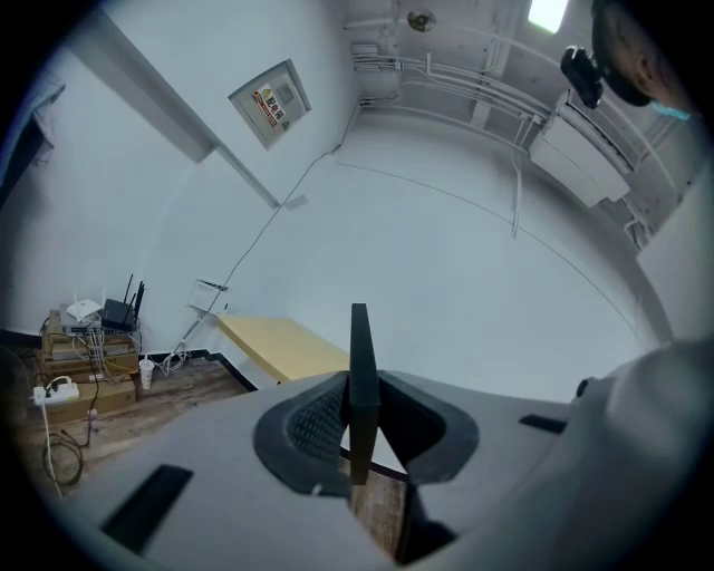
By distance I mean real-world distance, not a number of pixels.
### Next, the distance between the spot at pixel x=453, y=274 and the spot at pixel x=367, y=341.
1132 mm

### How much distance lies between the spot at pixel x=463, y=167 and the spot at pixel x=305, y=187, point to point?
1438 mm

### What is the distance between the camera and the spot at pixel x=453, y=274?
1052 mm

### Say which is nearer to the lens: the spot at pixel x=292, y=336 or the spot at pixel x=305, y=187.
the spot at pixel x=292, y=336

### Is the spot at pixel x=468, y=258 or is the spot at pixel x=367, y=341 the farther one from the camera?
the spot at pixel x=468, y=258

